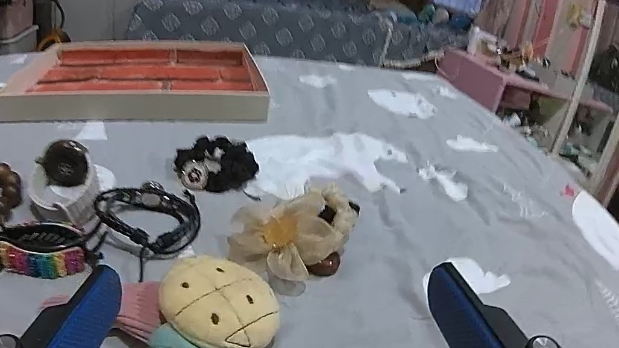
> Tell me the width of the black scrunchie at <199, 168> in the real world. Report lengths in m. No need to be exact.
Approx. 0.07 m.
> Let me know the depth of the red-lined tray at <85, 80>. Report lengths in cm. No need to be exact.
Approx. 49 cm.
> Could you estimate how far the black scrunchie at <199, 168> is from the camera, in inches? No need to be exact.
Approx. 12 in.
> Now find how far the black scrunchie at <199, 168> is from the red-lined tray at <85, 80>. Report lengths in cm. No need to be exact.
Approx. 31 cm.
